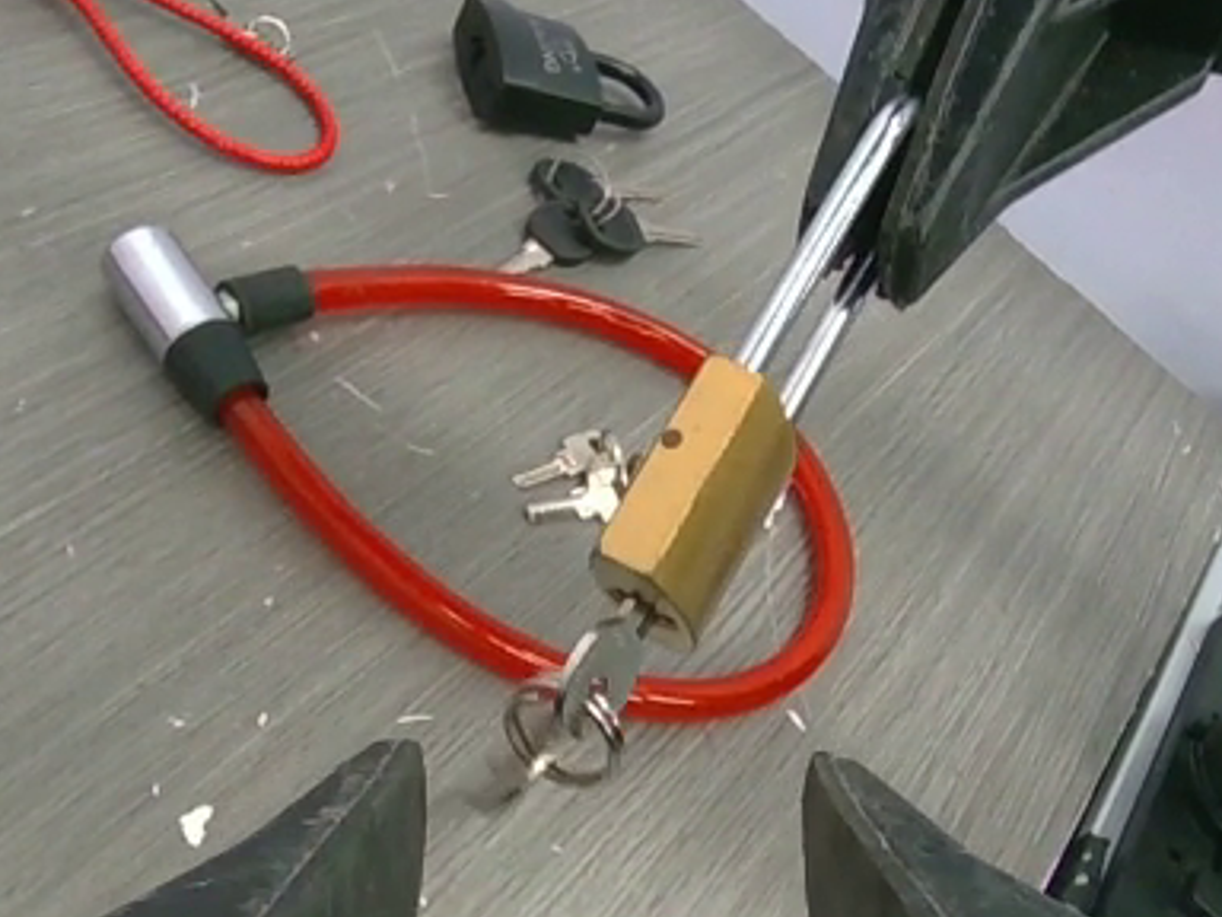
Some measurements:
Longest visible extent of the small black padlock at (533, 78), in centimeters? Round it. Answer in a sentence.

Along its longest axis, the small black padlock at (533, 78) measures 9 cm.

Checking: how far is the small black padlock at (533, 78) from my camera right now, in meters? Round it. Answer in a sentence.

The small black padlock at (533, 78) appears at a camera distance of 0.48 m.

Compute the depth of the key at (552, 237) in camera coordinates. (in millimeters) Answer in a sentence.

The distance between the lens and the key at (552, 237) is 464 mm.

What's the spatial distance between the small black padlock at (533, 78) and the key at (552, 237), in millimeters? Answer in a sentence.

The segment joining the small black padlock at (533, 78) and the key at (552, 237) has a length of 70 mm.

